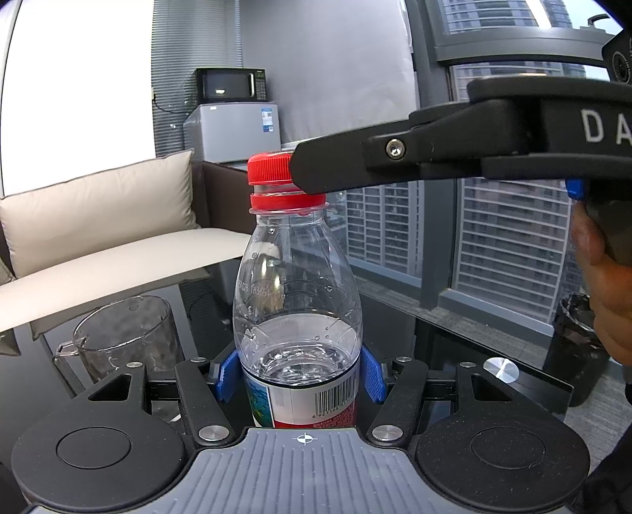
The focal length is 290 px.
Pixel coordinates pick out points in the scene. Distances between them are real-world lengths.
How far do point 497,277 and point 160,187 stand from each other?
1.453 meters

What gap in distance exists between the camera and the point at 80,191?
3.113 feet

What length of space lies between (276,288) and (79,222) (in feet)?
4.114

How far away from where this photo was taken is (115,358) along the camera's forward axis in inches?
6.14

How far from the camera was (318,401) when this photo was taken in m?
0.128

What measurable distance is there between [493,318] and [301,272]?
120.5cm

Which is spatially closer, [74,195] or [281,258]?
[281,258]

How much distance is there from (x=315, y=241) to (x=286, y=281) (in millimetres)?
21

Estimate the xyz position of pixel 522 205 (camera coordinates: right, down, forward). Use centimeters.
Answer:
(78.8, -26.5, 84.1)

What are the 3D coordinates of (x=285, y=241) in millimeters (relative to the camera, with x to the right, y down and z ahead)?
(-8, -16, 125)

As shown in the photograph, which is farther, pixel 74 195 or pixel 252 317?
pixel 74 195

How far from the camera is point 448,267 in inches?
46.98

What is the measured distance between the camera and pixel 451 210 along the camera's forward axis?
3.583ft

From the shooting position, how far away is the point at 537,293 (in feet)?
2.896

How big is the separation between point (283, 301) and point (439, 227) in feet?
3.790

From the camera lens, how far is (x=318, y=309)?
12.7cm

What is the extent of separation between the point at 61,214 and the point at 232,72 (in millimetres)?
1261

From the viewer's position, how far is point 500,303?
1036 mm

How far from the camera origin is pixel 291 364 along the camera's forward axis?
0.126 metres

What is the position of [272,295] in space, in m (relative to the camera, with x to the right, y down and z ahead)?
(-0.013, 0.007, 0.126)

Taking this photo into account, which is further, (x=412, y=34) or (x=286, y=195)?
(x=412, y=34)
